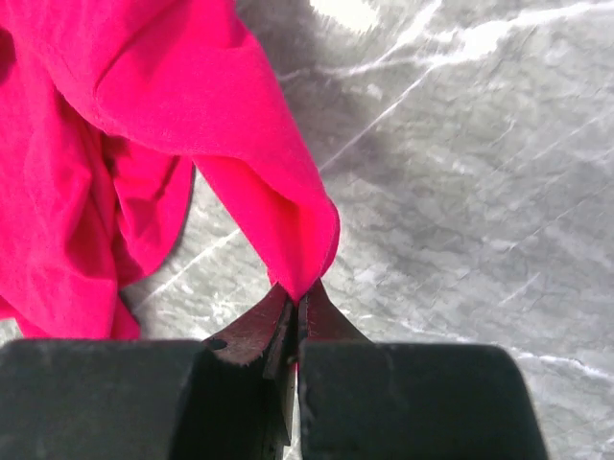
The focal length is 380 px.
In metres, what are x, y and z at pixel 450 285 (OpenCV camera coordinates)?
(0.079, 0.033, 0.218)

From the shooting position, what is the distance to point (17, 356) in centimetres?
3.3

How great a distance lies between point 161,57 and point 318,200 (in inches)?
3.33

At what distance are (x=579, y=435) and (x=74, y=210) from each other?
33.5 cm

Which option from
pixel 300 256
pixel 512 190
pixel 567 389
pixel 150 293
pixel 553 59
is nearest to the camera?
pixel 300 256

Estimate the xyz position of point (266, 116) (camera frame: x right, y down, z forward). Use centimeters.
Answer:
(-1.7, -4.0, 13.4)

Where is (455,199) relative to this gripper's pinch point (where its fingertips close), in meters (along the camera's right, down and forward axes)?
(0.080, -0.034, 0.052)

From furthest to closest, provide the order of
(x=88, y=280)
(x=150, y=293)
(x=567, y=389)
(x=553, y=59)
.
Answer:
(x=150, y=293), (x=88, y=280), (x=567, y=389), (x=553, y=59)

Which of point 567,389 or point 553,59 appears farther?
point 567,389

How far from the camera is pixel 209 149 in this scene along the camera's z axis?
0.125 meters

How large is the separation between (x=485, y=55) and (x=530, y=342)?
0.525 feet

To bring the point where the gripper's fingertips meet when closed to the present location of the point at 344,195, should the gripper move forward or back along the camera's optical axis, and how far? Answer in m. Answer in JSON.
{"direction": "forward", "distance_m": 0.067}

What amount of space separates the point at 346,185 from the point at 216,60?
3.88 inches

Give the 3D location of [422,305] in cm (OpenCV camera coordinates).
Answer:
(6.5, 4.7, 22.8)

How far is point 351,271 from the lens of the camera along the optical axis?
0.763 ft

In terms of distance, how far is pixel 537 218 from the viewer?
0.193 metres

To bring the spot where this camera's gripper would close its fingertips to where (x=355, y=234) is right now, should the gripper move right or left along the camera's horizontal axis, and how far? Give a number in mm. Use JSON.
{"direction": "right", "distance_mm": 29}

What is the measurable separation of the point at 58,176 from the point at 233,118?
144 mm

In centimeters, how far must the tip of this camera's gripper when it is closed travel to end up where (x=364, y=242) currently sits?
8.3

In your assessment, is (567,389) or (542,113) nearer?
(542,113)

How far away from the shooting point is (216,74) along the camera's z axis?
14.1cm

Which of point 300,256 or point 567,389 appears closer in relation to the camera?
point 300,256

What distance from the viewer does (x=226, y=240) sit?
25.0 cm

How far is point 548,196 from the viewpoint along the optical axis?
188 mm

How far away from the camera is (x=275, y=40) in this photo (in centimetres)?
19.7

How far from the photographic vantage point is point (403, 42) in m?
0.182
